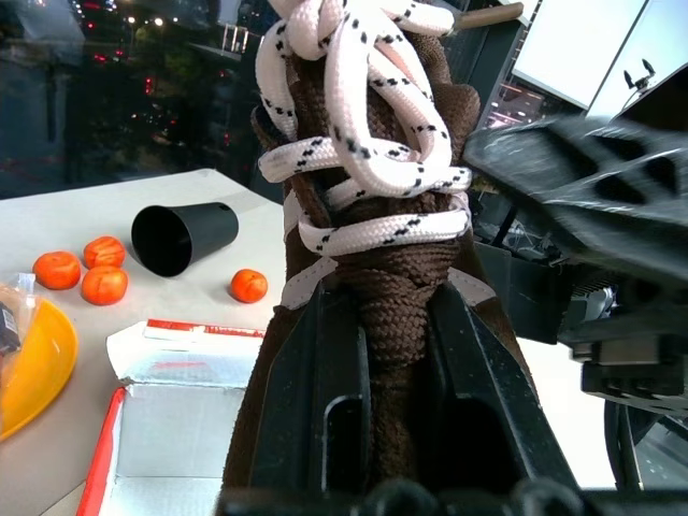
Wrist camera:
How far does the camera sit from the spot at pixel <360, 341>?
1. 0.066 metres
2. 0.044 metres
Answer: 1. 0.066 metres
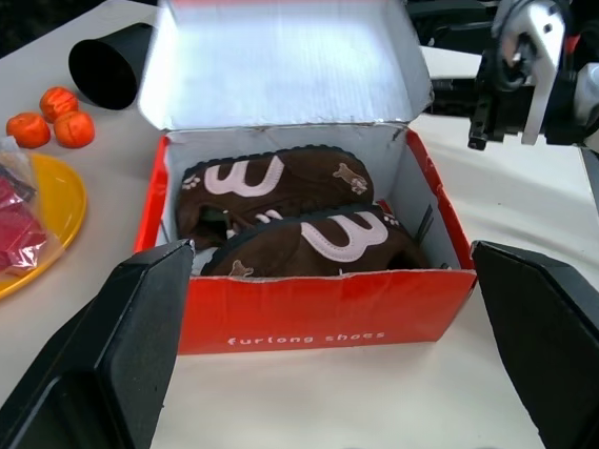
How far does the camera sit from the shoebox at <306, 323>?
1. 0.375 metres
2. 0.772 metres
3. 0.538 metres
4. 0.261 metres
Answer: 4. 0.261 metres
